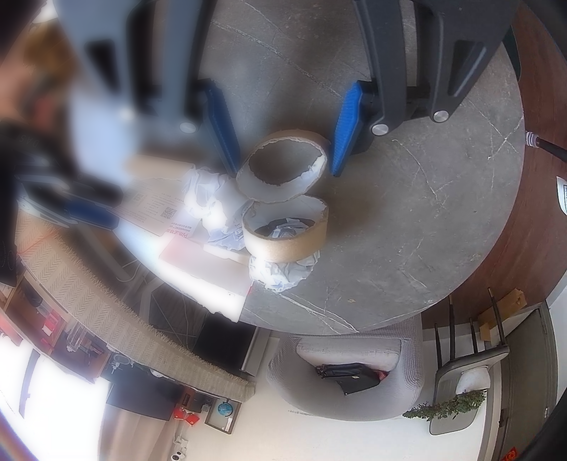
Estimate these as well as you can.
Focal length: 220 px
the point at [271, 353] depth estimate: 147.0 cm
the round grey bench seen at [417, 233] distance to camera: 14.3 cm
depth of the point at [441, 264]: 15.5 cm
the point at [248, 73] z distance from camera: 10.1 cm
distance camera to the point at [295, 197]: 13.6 cm
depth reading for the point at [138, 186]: 16.1 cm
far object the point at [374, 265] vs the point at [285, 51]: the point at [374, 265]
